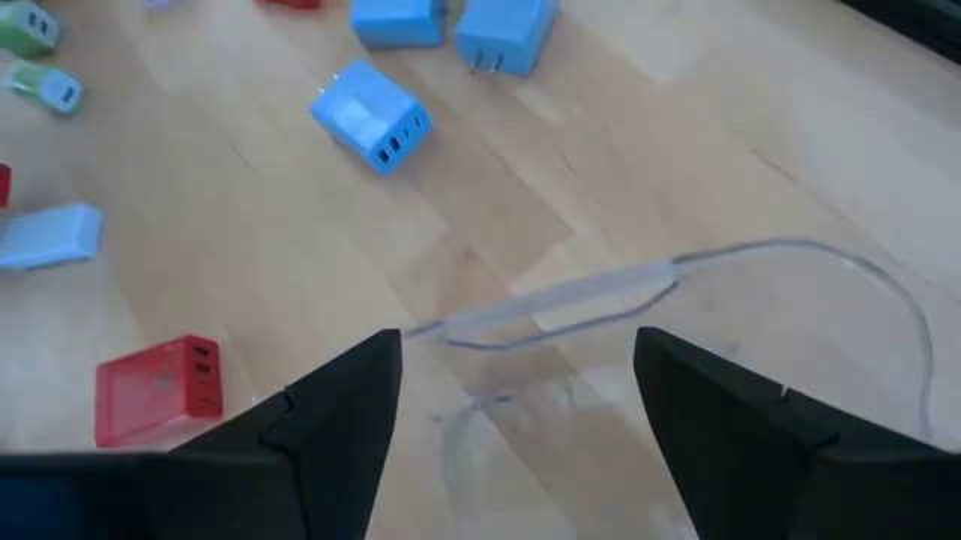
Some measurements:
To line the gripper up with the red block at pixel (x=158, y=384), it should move 179 millimeters to the left and 91 millimeters down.
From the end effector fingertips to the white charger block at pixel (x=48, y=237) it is 365 millimeters.
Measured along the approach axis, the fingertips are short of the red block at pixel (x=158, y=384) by 119 millimeters.
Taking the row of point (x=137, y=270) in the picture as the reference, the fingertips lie below it.
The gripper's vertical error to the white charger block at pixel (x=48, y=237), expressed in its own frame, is 38 millimeters down.
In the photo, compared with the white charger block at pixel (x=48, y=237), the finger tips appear lower.
